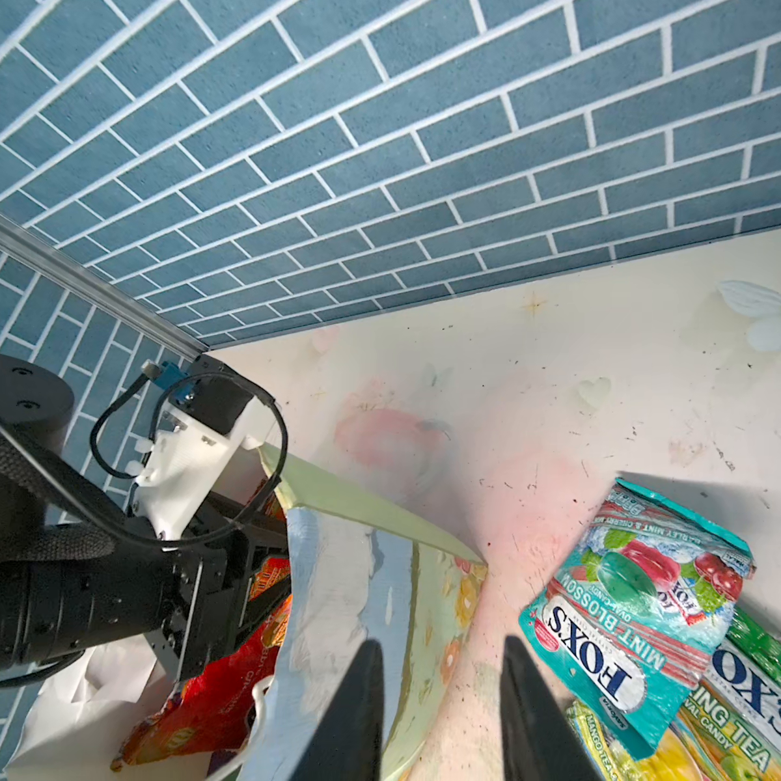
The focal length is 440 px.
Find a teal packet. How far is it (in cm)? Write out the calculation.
Position in the image: (625, 625)
Endpoints: (577, 698), (697, 514)
Span in pixels = sqrt((697 - 577)**2 + (698 - 514)**2) = 220 px
Actual span ~ 16.2 cm
Distance = focal length * actual span / span in pixels = 440 * 16.2 / 220 = 32.4 cm
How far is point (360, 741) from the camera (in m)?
0.069
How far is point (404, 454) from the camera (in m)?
0.543
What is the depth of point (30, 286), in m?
0.648
